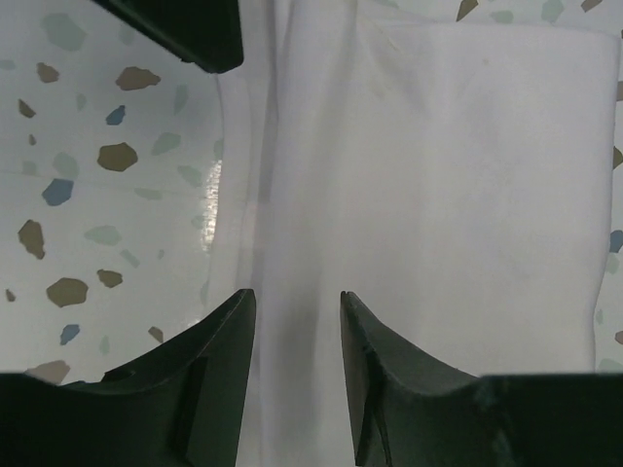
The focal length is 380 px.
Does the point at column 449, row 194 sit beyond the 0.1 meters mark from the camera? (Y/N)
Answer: Y
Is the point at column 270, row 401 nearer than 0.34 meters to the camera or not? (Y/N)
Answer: Y
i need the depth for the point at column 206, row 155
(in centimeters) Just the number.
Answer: 19.3
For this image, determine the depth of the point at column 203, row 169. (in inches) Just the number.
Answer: 7.6
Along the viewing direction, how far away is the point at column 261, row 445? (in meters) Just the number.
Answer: 0.197
